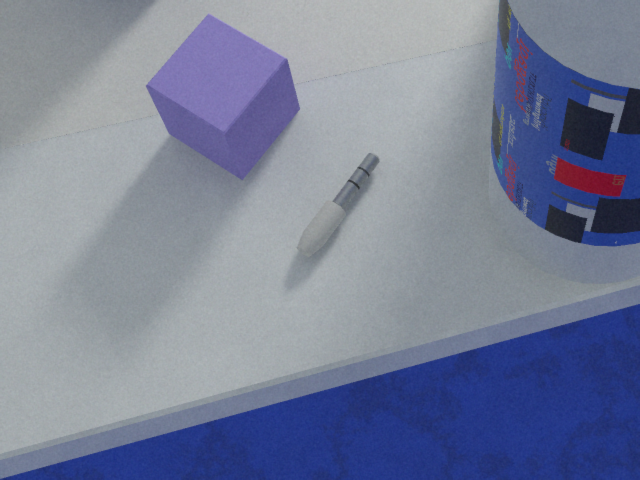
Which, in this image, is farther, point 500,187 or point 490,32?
point 490,32

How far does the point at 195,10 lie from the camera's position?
0.537m

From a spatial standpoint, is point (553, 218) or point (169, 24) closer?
point (553, 218)

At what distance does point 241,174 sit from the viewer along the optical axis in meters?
0.492

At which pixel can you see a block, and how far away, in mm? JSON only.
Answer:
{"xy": [225, 95], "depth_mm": 465}

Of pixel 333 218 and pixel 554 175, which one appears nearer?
pixel 554 175

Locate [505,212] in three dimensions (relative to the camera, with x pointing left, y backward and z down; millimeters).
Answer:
(-76, -451, -11)

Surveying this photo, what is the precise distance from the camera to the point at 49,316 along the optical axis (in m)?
0.481

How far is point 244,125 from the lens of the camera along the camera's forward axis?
0.469 meters

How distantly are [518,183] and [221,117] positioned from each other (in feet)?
0.419

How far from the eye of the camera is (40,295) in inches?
19.13

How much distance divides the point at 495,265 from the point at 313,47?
0.138m

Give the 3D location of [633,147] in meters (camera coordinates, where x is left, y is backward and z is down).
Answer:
(-0.099, -0.350, -0.029)

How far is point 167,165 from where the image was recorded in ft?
1.656

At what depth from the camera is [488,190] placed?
48.2cm

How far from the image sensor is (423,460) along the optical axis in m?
1.316

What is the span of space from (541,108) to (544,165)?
0.113 feet

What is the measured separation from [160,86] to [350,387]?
93.1 centimetres
